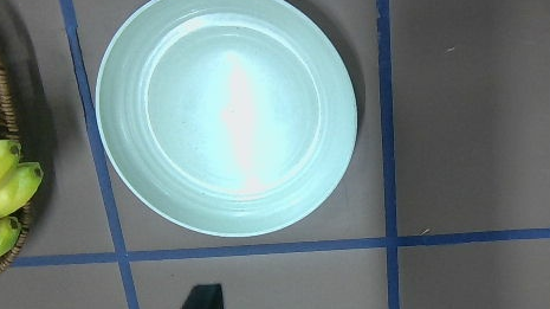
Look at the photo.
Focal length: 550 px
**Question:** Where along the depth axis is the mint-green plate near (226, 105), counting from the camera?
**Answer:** About 43.4cm.

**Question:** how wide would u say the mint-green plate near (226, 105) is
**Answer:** 19.7cm wide.

